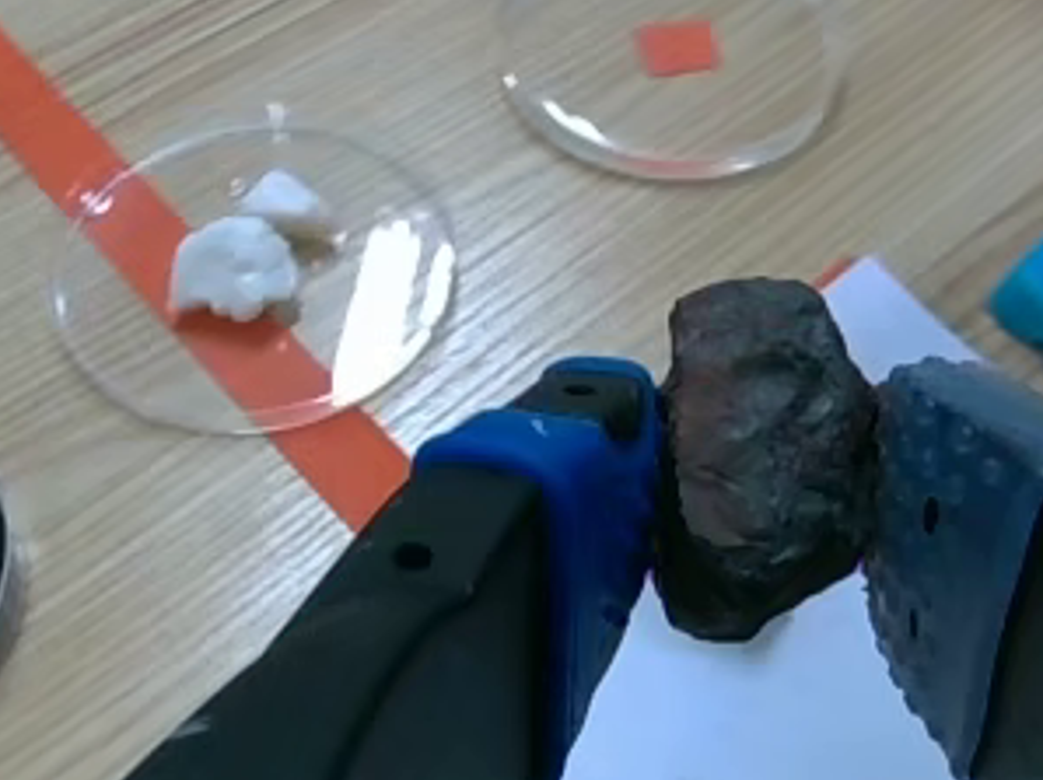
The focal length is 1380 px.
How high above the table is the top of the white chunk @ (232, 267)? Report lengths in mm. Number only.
15
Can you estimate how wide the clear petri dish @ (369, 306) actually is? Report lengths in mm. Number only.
90
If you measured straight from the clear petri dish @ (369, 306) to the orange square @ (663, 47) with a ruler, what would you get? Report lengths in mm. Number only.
111
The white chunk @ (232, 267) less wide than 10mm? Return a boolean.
False
